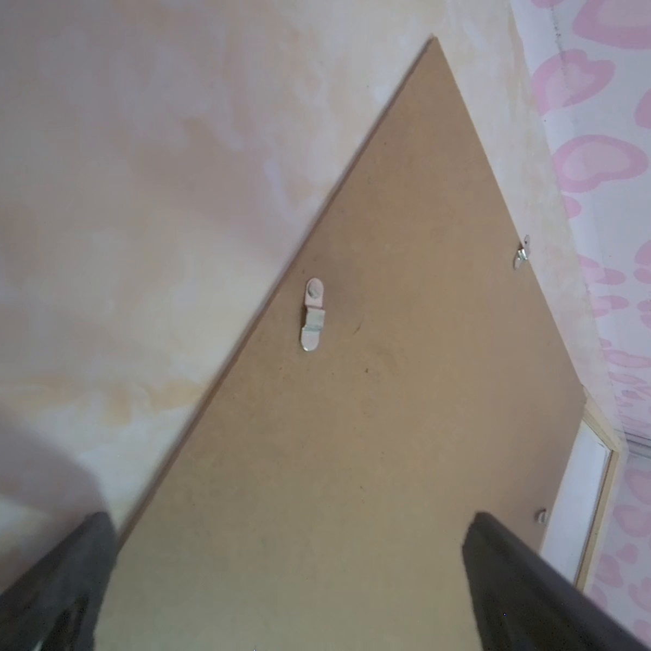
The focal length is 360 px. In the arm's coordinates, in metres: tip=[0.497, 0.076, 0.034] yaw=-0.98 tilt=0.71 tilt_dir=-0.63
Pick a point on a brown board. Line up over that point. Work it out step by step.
Brown board: pixel (349, 448)
Where the gripper would land: (233, 486)
Error right in the image ~ 0.054 m
Error up in the image ~ -0.009 m, after correcting for the viewing angle (in raw pixels, the point is above the landing spot)
Image right, in the arm's axes = (cos(yaw), sin(yaw)) = (cos(-0.98), sin(-0.98)) = (0.557, -0.830)
Image up, in the arm's axes = (-sin(yaw), cos(yaw)) = (0.830, 0.557)
Move = error right * image right + error up * image up = 0.054 * (0.557, -0.830) + (-0.009) * (0.830, 0.557) = (0.023, -0.050) m
Goal = tip + move = (0.497, 0.076) + (0.023, -0.050) = (0.520, 0.026) m
Length of the move = sqrt(0.023**2 + (-0.050)**2) = 0.055 m
Lined up before moving (within 0.02 m)? 0.055 >= 0.02, so no
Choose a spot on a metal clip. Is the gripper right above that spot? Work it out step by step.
Metal clip: pixel (312, 294)
Where the gripper would land: (233, 486)
Error right in the image ~ 0.034 m
Error up in the image ~ 0.052 m
Image right, in the arm's axes = (cos(yaw), sin(yaw)) = (cos(-0.98), sin(-0.98)) = (0.557, -0.830)
Image up, in the arm's axes = (-sin(yaw), cos(yaw)) = (0.830, 0.557)
Move = error right * image right + error up * image up = 0.034 * (0.557, -0.830) + 0.052 * (0.830, 0.557) = (0.062, 0.001) m
Goal = tip + move = (0.497, 0.076) + (0.062, 0.001) = (0.559, 0.077) m
Length of the move = sqrt(0.062**2 + 0.001**2) = 0.062 m
Lined up (within 0.02 m)? 0.062 >= 0.02, so no
